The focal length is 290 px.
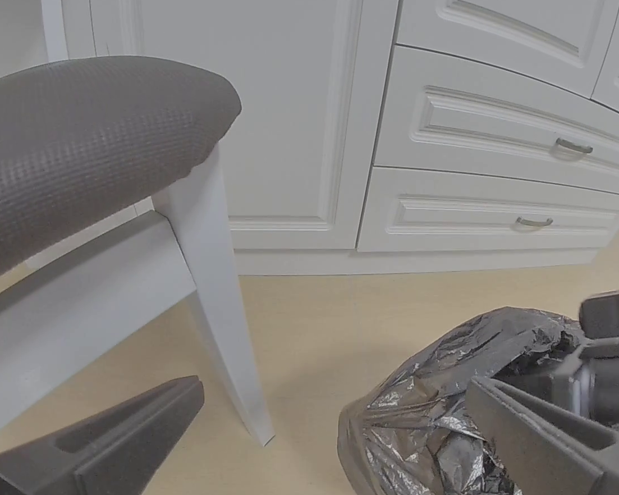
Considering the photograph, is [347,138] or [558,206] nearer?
[347,138]

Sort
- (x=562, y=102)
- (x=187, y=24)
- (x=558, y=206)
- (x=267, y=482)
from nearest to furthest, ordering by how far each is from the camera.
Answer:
(x=187, y=24)
(x=267, y=482)
(x=562, y=102)
(x=558, y=206)

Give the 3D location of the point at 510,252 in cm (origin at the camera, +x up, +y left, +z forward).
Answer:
(-1.5, -48.2, 60.3)

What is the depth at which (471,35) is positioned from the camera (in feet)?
0.995

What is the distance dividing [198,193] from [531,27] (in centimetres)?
50.0

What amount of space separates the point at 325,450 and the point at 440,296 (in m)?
0.391

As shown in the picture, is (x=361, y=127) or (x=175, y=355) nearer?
(x=361, y=127)

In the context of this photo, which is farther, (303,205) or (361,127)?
(303,205)

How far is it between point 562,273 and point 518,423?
87.6 cm

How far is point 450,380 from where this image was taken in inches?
8.09

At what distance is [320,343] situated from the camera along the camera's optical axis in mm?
500

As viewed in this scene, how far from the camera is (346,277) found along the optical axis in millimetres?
619

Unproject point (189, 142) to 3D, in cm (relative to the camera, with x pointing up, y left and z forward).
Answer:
(2.9, 3.3, 7.5)

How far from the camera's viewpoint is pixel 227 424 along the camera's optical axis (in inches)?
15.11

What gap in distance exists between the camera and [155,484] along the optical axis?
307mm

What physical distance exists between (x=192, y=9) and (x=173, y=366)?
522mm

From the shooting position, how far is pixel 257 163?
1.411ft

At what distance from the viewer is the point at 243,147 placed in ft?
1.352

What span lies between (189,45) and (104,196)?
362 millimetres

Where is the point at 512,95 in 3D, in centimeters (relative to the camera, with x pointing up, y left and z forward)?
(23.9, -31.4, 35.6)

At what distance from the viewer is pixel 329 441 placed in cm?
37.3

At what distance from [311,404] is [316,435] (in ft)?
0.157

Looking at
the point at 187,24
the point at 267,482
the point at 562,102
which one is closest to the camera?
the point at 187,24
